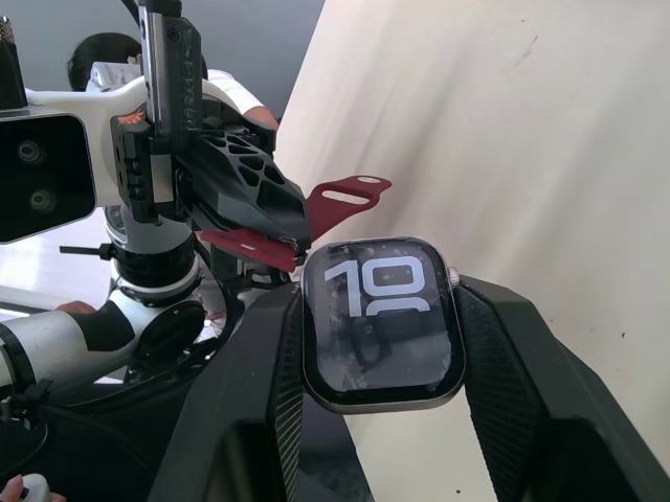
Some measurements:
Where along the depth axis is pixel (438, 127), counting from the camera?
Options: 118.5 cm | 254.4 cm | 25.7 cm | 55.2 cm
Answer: 25.7 cm
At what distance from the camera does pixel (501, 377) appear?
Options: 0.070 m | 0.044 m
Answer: 0.070 m
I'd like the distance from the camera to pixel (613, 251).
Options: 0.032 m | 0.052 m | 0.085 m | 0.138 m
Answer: 0.138 m
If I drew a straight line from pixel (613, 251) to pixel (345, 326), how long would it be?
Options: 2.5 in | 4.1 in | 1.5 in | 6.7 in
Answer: 4.1 in
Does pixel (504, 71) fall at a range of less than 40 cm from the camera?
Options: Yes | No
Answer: Yes
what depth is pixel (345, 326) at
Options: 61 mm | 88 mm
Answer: 88 mm
